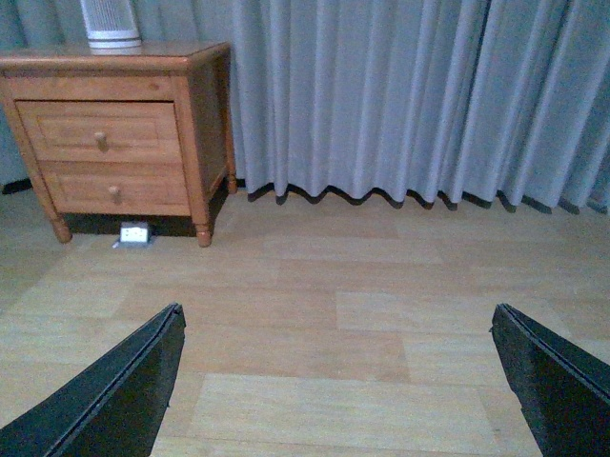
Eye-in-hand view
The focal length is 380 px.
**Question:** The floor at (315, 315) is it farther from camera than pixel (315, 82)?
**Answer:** no

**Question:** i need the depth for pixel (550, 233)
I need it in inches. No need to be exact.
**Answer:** I'd estimate 47 inches.

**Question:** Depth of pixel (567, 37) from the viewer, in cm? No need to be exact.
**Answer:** Around 98 centimeters.

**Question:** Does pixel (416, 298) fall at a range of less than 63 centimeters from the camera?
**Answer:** no

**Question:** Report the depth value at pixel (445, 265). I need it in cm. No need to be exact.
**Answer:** It's roughly 104 centimeters from the lens.

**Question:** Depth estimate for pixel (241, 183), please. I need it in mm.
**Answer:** About 1454 millimeters from the camera.

